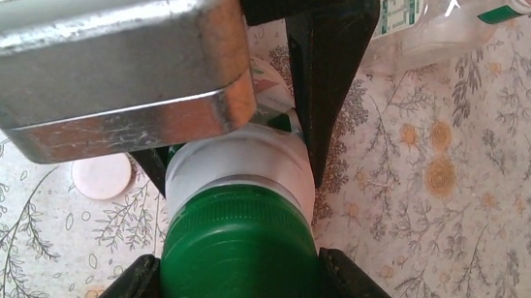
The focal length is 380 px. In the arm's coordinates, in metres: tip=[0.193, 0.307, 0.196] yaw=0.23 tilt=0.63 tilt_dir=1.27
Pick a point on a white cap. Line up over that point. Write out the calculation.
White cap: pixel (100, 178)
Spot straight below the gripper: (238, 269)
Offset right in the image ~ -0.031 m
Offset up in the image ~ 0.021 m
Image right, in the arm's axes = (cos(yaw), sin(yaw)) = (cos(0.23), sin(0.23)) = (0.974, 0.228)
Image up, in the arm's axes = (-sin(yaw), cos(yaw)) = (-0.228, 0.974)
Move = offset right * image right + offset up * image up = -0.031 * (0.974, 0.228) + 0.021 * (-0.228, 0.974) = (-0.035, 0.013) m
Target = tip + move = (0.193, 0.307) + (-0.035, 0.013) = (0.158, 0.320) m
Length of the move = sqrt((-0.035)**2 + 0.013**2) = 0.037 m
Lined up before moving (within 0.02 m)? 0.037 >= 0.02, so no
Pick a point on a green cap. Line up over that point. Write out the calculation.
Green cap: pixel (240, 266)
Spot straight below the gripper: (238, 269)
Offset right in the image ~ -0.003 m
Offset up in the image ~ 0.004 m
Image right, in the arm's axes = (cos(yaw), sin(yaw)) = (cos(0.23), sin(0.23)) = (0.974, 0.228)
Image up, in the arm's axes = (-sin(yaw), cos(yaw)) = (-0.228, 0.974)
Move = offset right * image right + offset up * image up = -0.003 * (0.974, 0.228) + 0.004 * (-0.228, 0.974) = (-0.004, 0.003) m
Target = tip + move = (0.193, 0.307) + (-0.004, 0.003) = (0.189, 0.310) m
Length of the move = sqrt((-0.004)**2 + 0.003**2) = 0.005 m
Lined up before moving (within 0.02 m)? 0.005 < 0.02, so yes
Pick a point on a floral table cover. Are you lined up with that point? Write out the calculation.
Floral table cover: pixel (429, 193)
Spot straight below the gripper: (238, 269)
Offset right in the image ~ 0.265 m
Offset up in the image ~ -0.003 m
Image right, in the arm's axes = (cos(yaw), sin(yaw)) = (cos(0.23), sin(0.23)) = (0.974, 0.228)
Image up, in the arm's axes = (-sin(yaw), cos(yaw)) = (-0.228, 0.974)
Move = offset right * image right + offset up * image up = 0.265 * (0.974, 0.228) + (-0.003) * (-0.228, 0.974) = (0.259, 0.057) m
Target = tip + move = (0.193, 0.307) + (0.259, 0.057) = (0.452, 0.364) m
Length of the move = sqrt(0.259**2 + 0.057**2) = 0.265 m
Lined up (within 0.02 m)? 0.265 >= 0.02, so no
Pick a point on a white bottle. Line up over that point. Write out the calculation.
White bottle: pixel (443, 12)
Spot straight below the gripper: (238, 269)
Offset right in the image ~ 0.174 m
Offset up in the image ~ 0.123 m
Image right, in the arm's axes = (cos(yaw), sin(yaw)) = (cos(0.23), sin(0.23)) = (0.974, 0.228)
Image up, in the arm's axes = (-sin(yaw), cos(yaw)) = (-0.228, 0.974)
Move = offset right * image right + offset up * image up = 0.174 * (0.974, 0.228) + 0.123 * (-0.228, 0.974) = (0.141, 0.159) m
Target = tip + move = (0.193, 0.307) + (0.141, 0.159) = (0.334, 0.466) m
Length of the move = sqrt(0.141**2 + 0.159**2) = 0.213 m
Lined up before moving (within 0.02 m)? 0.213 >= 0.02, so no
